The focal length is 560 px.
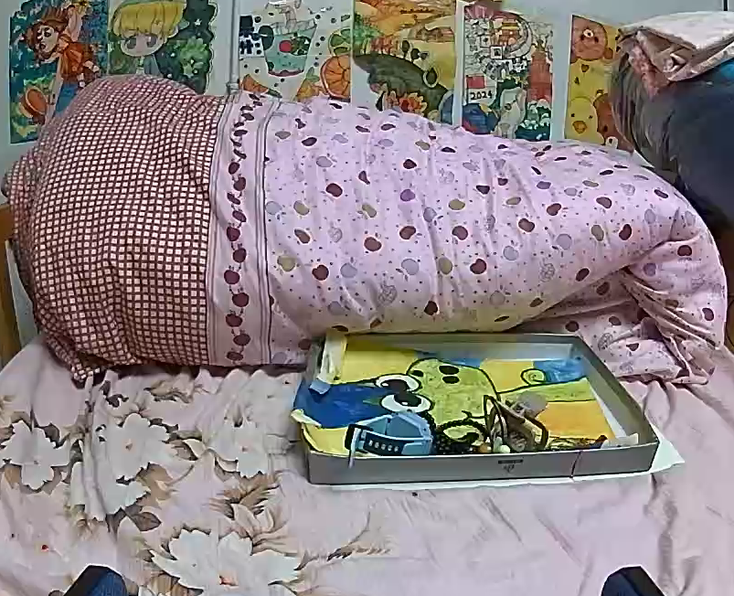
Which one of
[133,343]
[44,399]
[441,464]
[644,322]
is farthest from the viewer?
[644,322]

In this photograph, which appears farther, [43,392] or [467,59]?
[467,59]

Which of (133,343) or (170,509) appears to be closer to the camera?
(170,509)

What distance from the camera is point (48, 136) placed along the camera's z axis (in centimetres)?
69.6

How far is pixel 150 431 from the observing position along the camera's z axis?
1.741 ft

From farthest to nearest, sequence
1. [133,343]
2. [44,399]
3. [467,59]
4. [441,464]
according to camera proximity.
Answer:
[467,59] > [133,343] > [44,399] > [441,464]

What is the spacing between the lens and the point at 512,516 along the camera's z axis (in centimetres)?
42.9

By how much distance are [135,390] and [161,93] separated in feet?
1.417

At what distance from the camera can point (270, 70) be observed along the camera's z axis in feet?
3.993

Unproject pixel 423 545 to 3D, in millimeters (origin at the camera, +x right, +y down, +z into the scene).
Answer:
(44, 185, 394)

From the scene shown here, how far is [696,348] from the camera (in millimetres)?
650

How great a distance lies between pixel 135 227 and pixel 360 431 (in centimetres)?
35.5

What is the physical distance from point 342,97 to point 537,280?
82.0 cm

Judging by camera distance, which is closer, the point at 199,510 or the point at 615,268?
the point at 199,510

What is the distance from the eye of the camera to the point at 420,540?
0.399 metres

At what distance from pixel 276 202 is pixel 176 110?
8.85 inches

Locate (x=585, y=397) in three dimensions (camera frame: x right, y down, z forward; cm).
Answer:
(26.0, 11.0, 62.4)

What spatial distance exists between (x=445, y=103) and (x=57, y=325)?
3.454ft

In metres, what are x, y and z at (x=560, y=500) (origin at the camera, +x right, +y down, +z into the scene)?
(0.173, 0.172, 0.449)

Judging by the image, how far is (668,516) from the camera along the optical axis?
0.420m

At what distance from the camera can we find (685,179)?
0.759 metres

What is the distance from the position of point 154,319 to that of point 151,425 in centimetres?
13.1

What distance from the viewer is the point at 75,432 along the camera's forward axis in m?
0.497
